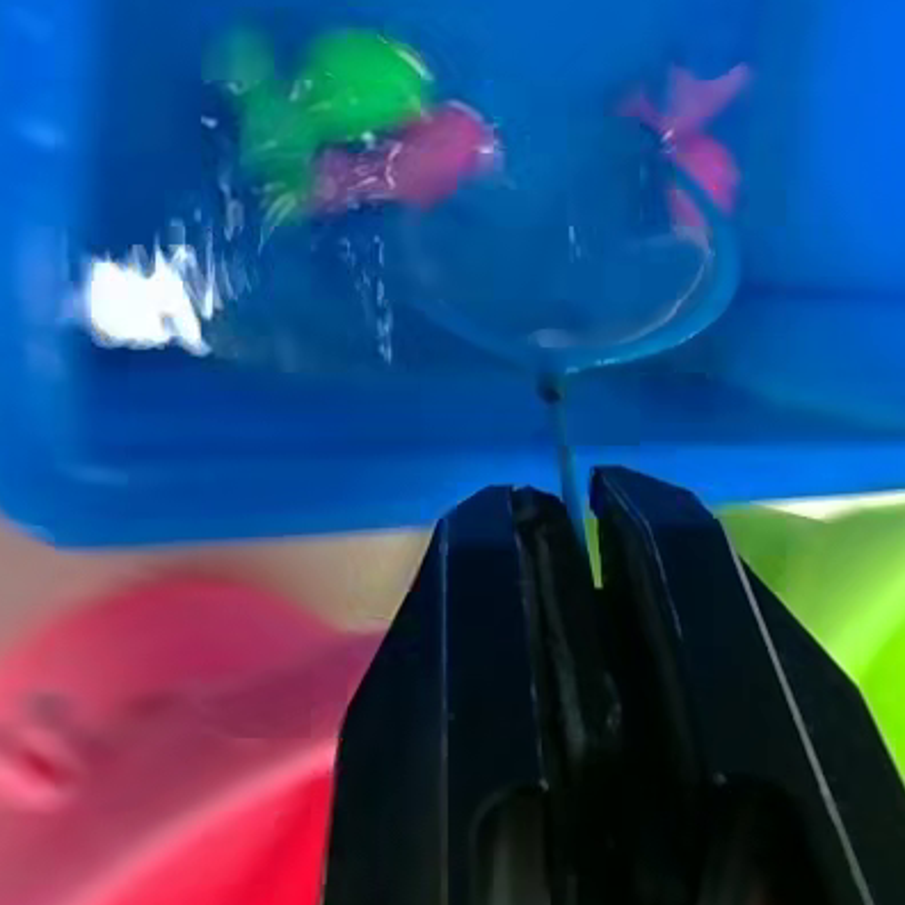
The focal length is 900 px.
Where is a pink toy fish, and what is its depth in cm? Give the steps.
Position in the image: (414, 167)
Opposite edges: (392, 136), (418, 207)
Apparent size = √((418 − 392)² + (207 − 136)²) = 76 px
Real size ≈ 1.4 cm
Depth = focal length × real size ÷ apparent size = 900 × 1.4 ÷ 76 = 16.6 cm
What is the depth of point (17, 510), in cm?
11.3
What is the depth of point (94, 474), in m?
0.114
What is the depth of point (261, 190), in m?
0.156
